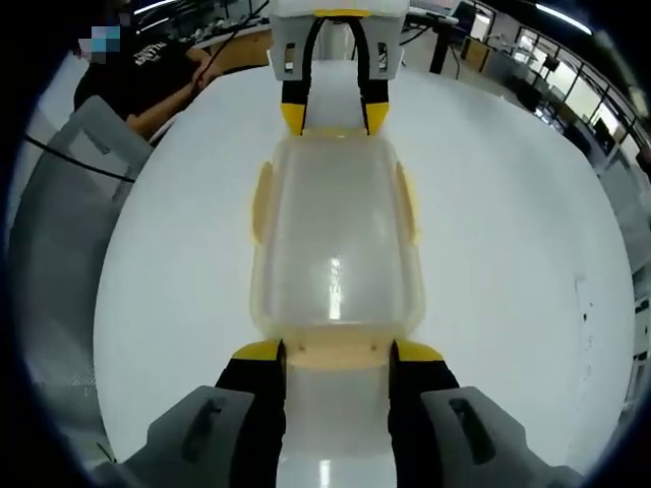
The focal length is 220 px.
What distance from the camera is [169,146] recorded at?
21.1 centimetres

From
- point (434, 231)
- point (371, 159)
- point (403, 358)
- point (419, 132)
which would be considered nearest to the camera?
point (403, 358)

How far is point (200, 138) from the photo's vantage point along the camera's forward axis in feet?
0.688

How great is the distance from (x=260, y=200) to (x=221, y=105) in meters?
0.235

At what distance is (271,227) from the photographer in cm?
14.7

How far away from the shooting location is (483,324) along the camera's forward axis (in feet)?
0.410

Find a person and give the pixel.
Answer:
(153, 71)

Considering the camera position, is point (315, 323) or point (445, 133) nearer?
point (315, 323)

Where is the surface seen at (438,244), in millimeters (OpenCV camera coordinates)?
(80, -2, 150)

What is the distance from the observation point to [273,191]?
6.33 inches

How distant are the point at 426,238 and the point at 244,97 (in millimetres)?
320

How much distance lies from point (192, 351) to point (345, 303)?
4.58 inches

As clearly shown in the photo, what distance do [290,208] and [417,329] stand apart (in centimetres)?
12.1

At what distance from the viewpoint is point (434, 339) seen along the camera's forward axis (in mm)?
123

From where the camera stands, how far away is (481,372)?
0.361ft

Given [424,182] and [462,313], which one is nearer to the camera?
[462,313]

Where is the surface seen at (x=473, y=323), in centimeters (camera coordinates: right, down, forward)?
(10.2, 5.5, 12.6)

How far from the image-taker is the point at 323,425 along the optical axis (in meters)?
0.101
